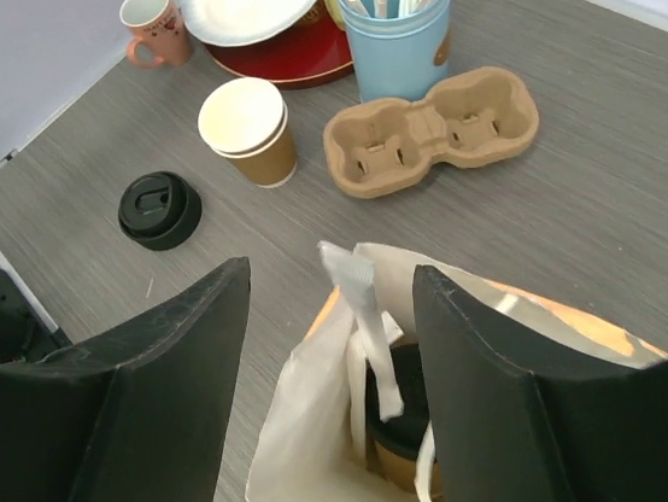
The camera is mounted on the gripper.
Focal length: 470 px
Operator: How about the loose black lid near x=159, y=209, does it exceed 19 cm across?
Robot: no
Operator: I want to know how far the paper bag near x=294, y=437 is from the camera. (Unit: cm) Number only.
Robot: 20.1
Operator: I want to know how far the loose black lid near x=159, y=209 is from the camera. (Unit: cm) Number only.
Robot: 51.6
Operator: Work out how far the loose black lid near x=159, y=209 is from the paper bag near x=294, y=437. (Unit: cm) Number only.
Robot: 37.6
